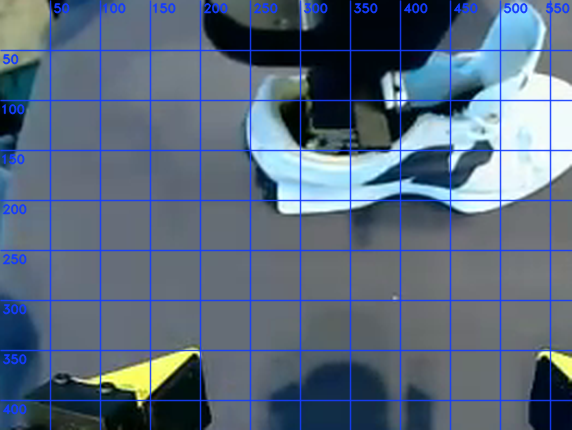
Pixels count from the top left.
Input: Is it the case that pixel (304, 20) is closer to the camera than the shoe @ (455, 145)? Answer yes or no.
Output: yes
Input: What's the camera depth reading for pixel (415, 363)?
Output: Pixel (415, 363) sits about 34.1 cm away.
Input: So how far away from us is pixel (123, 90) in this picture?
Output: It's roughly 44.5 cm from the lens.
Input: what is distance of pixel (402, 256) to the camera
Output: Roughly 36.5 cm.
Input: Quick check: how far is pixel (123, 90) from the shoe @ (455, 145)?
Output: Close to 33.1 cm.
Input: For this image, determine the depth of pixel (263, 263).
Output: It's roughly 37.9 cm from the lens.
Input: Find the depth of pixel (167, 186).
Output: I'd estimate 40.9 cm.
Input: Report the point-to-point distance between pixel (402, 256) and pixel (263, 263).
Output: 11.5 cm
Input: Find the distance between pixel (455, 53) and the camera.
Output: About 40.5 cm from the camera.
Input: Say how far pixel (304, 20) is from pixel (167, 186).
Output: 25.9 cm or so.
